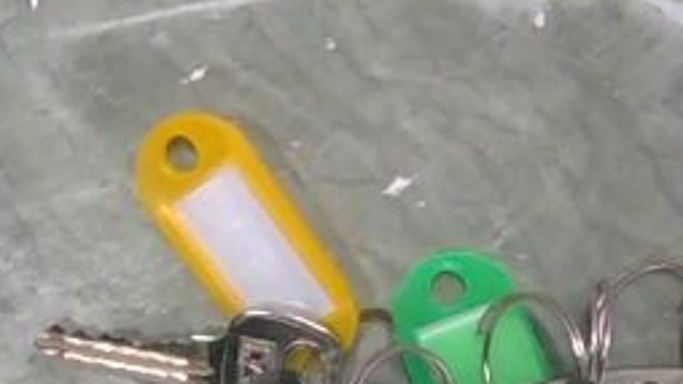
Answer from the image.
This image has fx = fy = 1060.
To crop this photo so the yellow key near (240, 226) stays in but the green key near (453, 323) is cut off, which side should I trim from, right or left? right
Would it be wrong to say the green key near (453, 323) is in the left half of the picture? yes
